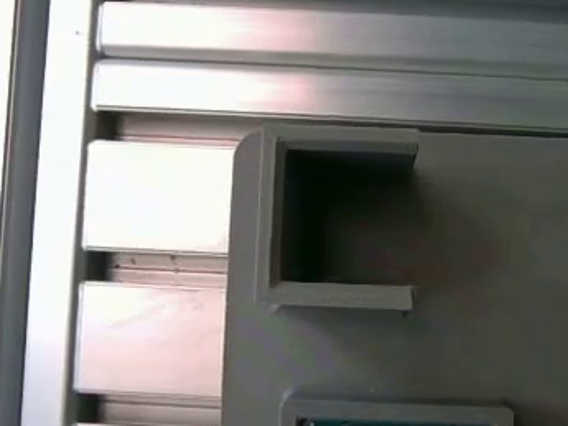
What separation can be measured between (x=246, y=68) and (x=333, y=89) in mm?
25

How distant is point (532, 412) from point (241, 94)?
118 millimetres

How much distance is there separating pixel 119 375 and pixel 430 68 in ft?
0.403

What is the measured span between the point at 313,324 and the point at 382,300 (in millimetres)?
42

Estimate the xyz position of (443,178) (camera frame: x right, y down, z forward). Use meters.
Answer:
(0.043, -0.009, 0.173)

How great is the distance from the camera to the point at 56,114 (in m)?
0.197

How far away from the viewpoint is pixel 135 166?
0.192 meters

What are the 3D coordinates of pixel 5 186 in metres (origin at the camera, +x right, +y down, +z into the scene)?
(-0.078, -0.007, 0.196)

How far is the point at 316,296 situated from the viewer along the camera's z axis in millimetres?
135

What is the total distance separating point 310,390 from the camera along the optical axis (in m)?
0.170

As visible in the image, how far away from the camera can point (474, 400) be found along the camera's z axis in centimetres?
16.4

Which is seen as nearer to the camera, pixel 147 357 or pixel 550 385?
pixel 550 385

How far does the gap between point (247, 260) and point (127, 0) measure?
86mm

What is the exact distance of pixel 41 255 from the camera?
192 millimetres

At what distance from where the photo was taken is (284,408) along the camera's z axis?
15.9 centimetres

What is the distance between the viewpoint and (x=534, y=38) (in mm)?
182

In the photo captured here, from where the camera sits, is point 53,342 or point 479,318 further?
point 53,342

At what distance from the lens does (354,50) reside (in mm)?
188

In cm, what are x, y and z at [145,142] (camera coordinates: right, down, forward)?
(-3.8, -2.0, 19.3)

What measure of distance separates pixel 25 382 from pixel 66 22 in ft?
0.337
